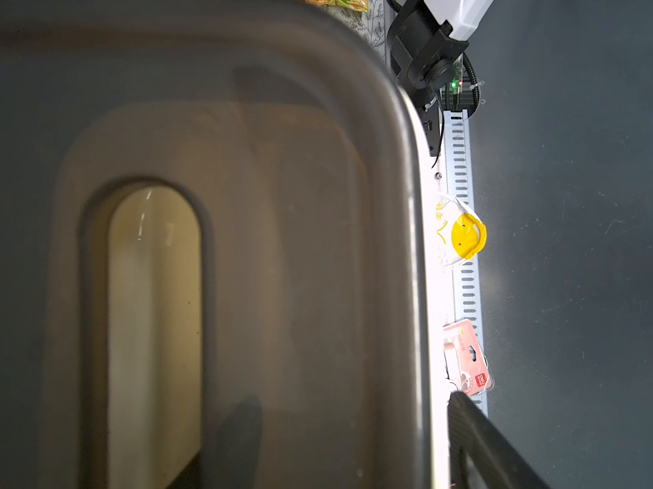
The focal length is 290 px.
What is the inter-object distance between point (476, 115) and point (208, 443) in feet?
1.700

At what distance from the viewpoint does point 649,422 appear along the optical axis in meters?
0.392

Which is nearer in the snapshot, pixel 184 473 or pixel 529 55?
pixel 184 473

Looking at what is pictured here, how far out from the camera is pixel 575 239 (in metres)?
0.422

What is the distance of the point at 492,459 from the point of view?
0.213ft

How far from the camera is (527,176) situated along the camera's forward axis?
435 mm

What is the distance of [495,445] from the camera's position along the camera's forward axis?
0.068 meters

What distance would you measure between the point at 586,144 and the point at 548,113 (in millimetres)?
75

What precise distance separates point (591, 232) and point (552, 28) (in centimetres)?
32.3

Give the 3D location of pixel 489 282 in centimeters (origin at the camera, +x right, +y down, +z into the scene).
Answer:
(24.6, 5.4, 42.5)

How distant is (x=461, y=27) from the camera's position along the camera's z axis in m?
0.309

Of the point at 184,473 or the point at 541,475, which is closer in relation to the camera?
the point at 184,473

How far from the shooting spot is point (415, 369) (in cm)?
7.0

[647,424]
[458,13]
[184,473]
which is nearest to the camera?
[184,473]

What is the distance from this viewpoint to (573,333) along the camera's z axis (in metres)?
0.410

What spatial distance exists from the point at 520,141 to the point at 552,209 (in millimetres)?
112

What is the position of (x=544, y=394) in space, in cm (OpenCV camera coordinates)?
(31.7, 20.4, 40.6)
